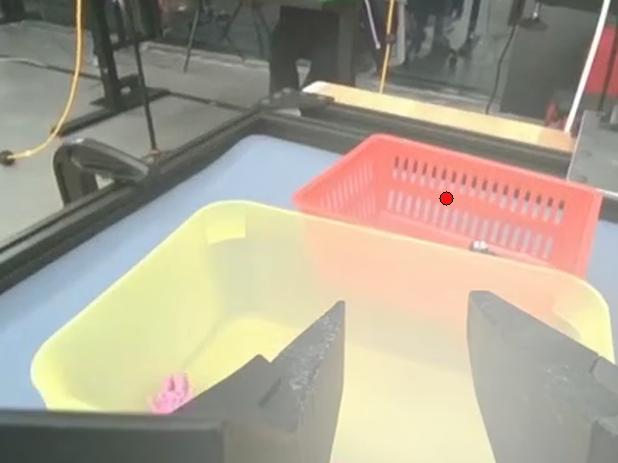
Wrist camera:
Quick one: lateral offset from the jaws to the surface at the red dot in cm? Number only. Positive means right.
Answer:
5.6
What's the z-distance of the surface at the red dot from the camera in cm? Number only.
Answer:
34.5
